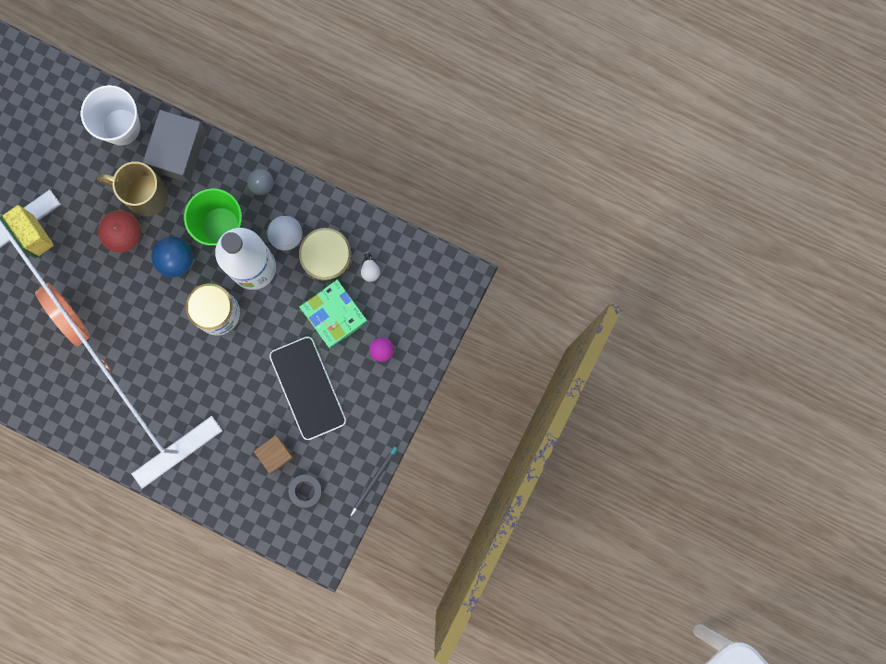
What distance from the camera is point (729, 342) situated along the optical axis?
146.79 inches

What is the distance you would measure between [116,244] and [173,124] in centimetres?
21.5

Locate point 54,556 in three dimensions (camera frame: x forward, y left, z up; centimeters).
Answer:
(369.0, 81.5, -47.2)

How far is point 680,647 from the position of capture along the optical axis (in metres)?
3.67

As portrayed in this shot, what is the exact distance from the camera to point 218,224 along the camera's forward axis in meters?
2.89

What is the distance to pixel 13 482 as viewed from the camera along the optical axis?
3.70 metres

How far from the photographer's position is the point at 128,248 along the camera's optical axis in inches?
112.08

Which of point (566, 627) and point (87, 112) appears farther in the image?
point (566, 627)

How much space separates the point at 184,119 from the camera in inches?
111.32

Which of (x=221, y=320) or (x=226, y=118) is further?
(x=226, y=118)

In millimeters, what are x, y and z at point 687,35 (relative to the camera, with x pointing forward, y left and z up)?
(3783, -526, 639)

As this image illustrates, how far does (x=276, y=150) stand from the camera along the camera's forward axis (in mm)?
3762

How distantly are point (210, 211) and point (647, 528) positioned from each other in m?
1.30

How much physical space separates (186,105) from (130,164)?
100.9 centimetres

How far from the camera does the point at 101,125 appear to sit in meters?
2.88

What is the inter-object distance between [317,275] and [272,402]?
0.724ft
